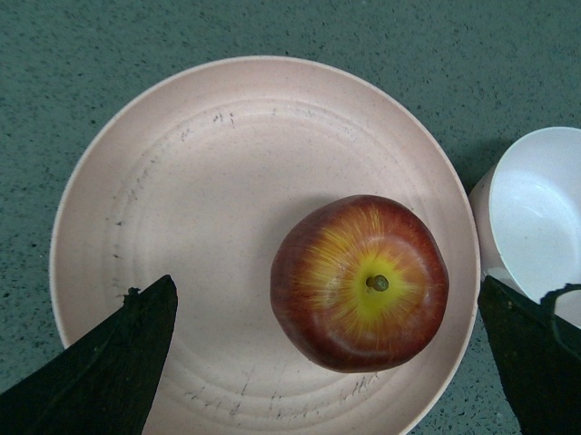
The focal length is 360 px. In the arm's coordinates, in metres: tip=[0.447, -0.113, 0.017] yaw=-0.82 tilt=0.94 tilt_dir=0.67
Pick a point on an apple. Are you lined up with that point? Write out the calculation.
Apple: pixel (359, 281)
Where the gripper would land if lowered vertically: (300, 314)
Error right in the image: about 0.023 m
Error up in the image: about 0.013 m
Image right, in the arm's axes = (cos(yaw), sin(yaw)) = (cos(-0.82), sin(-0.82)) = (0.682, -0.731)
Image up, in the arm's axes = (-sin(yaw), cos(yaw)) = (0.731, 0.682)
Move = error right * image right + error up * image up = 0.023 * (0.682, -0.731) + 0.013 * (0.731, 0.682) = (0.025, -0.008) m
Goal = tip + move = (0.447, -0.113) + (0.025, -0.008) = (0.472, -0.121) m
Distance to move = sqrt(0.025^2 + (-0.008)^2) = 0.026 m
Lined up (within 0.02 m)? 0.026 >= 0.02, so no
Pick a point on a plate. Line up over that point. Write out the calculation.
Plate: pixel (191, 188)
Where the gripper would land if lowered vertically: (300, 314)
Error right in the image: about -0.058 m
Error up in the image: about 0.080 m
Image right, in the arm's axes = (cos(yaw), sin(yaw)) = (cos(-0.82), sin(-0.82)) = (0.682, -0.731)
Image up, in the arm's axes = (-sin(yaw), cos(yaw)) = (0.731, 0.682)
Move = error right * image right + error up * image up = -0.058 * (0.682, -0.731) + 0.080 * (0.731, 0.682) = (0.019, 0.097) m
Goal = tip + move = (0.447, -0.113) + (0.019, 0.097) = (0.466, -0.016) m
Distance to move = sqrt(0.019^2 + 0.097^2) = 0.099 m
Already lined up (within 0.02 m)? 0.099 >= 0.02, so no
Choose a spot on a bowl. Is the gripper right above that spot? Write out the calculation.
Bowl: pixel (525, 203)
Where the gripper would land if lowered vertically: (300, 314)
Error right in the image: about 0.170 m
Error up in the image: about 0.092 m
Image right, in the arm's axes = (cos(yaw), sin(yaw)) = (cos(-0.82), sin(-0.82)) = (0.682, -0.731)
Image up, in the arm's axes = (-sin(yaw), cos(yaw)) = (0.731, 0.682)
Move = error right * image right + error up * image up = 0.170 * (0.682, -0.731) + 0.092 * (0.731, 0.682) = (0.183, -0.062) m
Goal = tip + move = (0.447, -0.113) + (0.183, -0.062) = (0.630, -0.175) m
Distance to move = sqrt(0.183^2 + (-0.062)^2) = 0.193 m
Lined up (within 0.02 m)? 0.193 >= 0.02, so no
